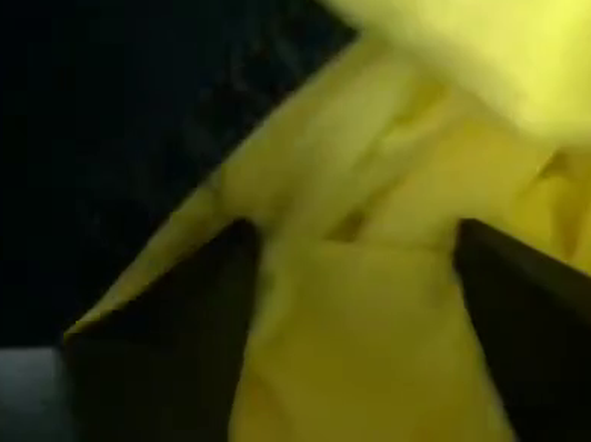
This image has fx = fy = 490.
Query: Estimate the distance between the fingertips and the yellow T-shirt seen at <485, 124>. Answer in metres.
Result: about 0.038m
